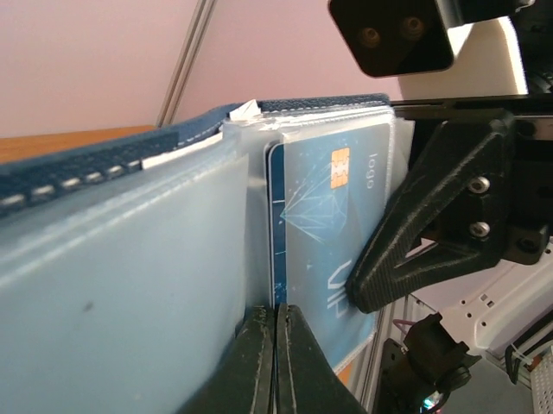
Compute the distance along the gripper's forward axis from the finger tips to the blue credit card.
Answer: 17 millimetres
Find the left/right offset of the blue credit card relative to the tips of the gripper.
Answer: Right by 14 millimetres
